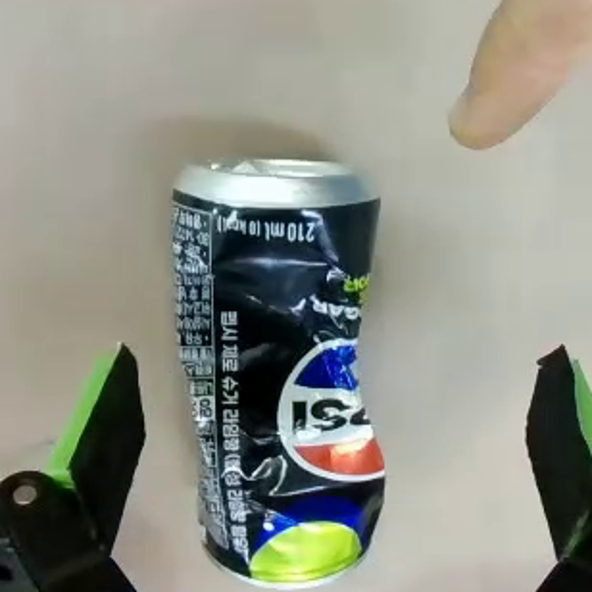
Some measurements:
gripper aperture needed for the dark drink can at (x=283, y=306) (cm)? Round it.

4 cm

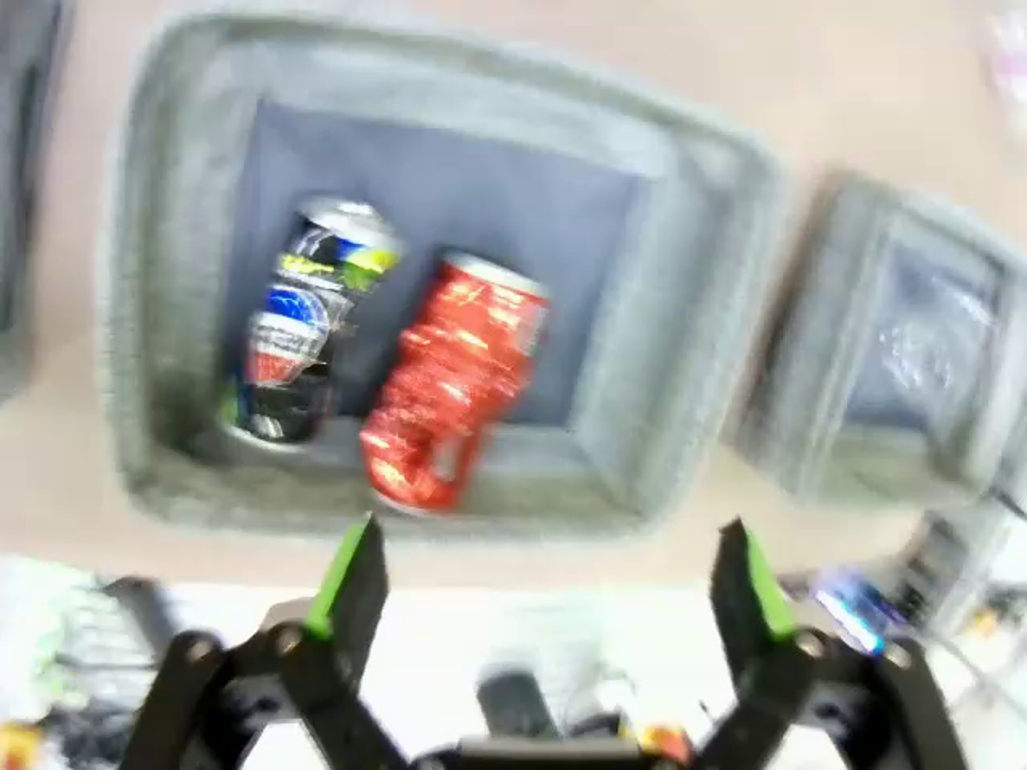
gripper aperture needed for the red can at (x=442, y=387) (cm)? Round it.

6 cm

